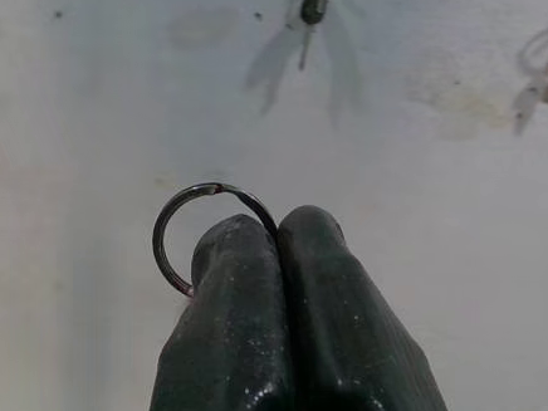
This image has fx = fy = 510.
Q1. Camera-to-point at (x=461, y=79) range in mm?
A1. I'd say 516 millimeters.

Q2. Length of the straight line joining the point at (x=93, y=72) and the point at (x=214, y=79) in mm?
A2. Roughly 154 millimeters.

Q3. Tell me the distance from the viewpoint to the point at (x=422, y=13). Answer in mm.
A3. 502 millimeters, roughly.

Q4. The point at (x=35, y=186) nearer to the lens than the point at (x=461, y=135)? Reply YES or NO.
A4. NO

